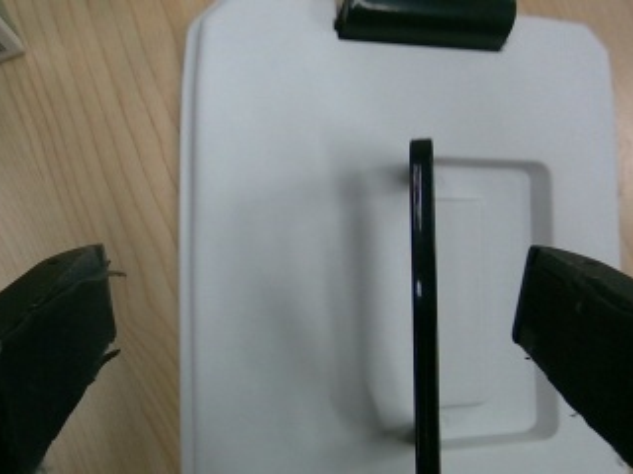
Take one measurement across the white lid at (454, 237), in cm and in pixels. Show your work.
Real size ≈ 17.6 cm
Edges: (180, 237), (618, 237)
Size in pixels = 618 − 180 = 438 px
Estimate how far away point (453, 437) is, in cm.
16.4
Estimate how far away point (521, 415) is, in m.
0.169
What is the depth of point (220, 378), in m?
0.147
